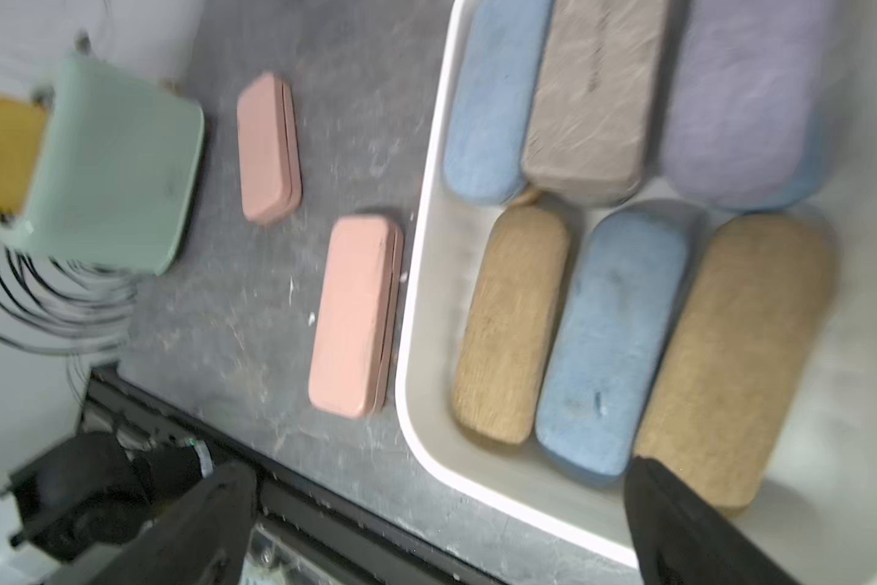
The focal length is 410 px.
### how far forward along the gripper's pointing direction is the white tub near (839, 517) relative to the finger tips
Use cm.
6.0 cm.

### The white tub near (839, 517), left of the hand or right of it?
Right.

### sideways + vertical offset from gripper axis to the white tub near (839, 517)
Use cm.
18.9 cm right and 10.6 cm down.

